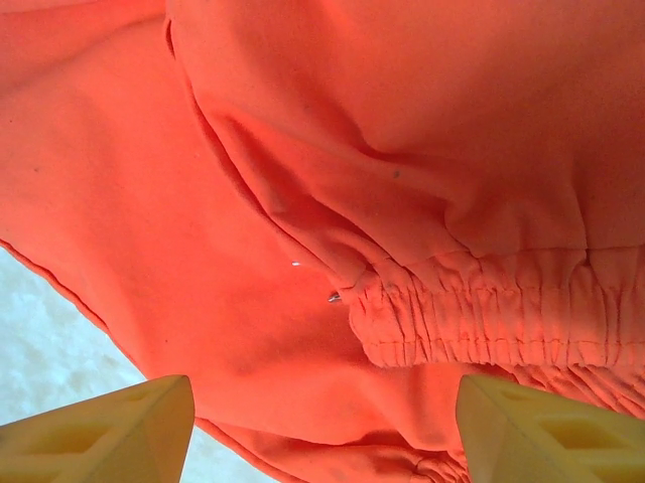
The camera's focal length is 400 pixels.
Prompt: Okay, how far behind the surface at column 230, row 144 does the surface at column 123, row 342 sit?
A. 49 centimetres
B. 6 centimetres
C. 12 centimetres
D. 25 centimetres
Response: B

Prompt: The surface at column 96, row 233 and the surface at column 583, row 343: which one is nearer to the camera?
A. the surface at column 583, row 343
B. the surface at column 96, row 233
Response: A

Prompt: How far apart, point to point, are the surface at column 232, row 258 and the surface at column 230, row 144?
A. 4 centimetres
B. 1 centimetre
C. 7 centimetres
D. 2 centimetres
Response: C

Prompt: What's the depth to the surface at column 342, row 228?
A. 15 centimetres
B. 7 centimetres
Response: A

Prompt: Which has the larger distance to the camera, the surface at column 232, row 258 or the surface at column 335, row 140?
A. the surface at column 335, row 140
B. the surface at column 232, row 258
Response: B

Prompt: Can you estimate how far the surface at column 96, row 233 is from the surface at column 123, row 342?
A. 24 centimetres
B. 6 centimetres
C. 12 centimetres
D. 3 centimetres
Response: B

